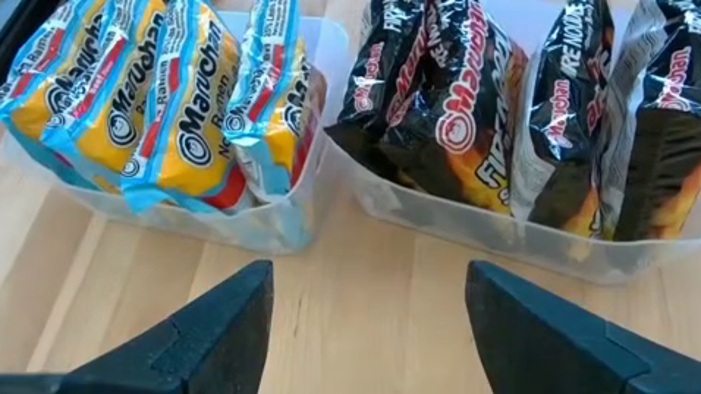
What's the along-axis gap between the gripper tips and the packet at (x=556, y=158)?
approx. 3.7 inches

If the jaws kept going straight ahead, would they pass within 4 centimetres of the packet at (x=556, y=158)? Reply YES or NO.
NO

